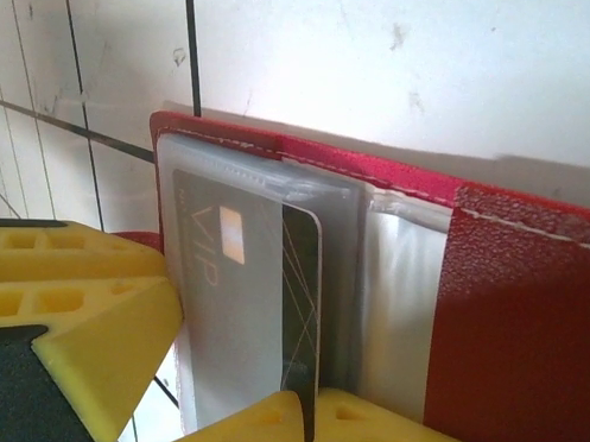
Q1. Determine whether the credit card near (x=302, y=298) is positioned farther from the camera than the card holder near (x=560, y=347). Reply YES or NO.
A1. YES

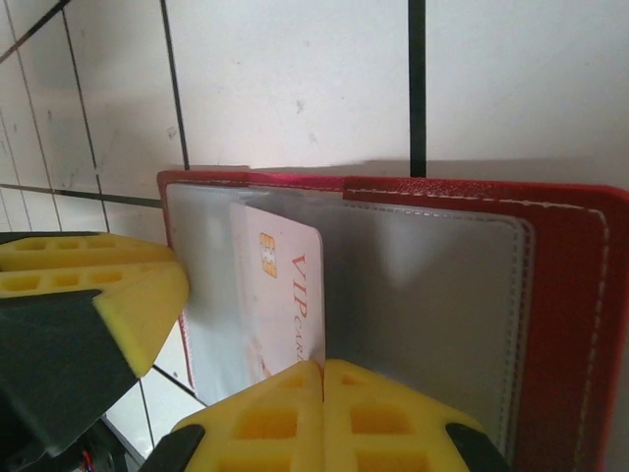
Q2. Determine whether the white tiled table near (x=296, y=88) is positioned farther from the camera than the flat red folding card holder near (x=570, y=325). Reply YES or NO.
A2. YES

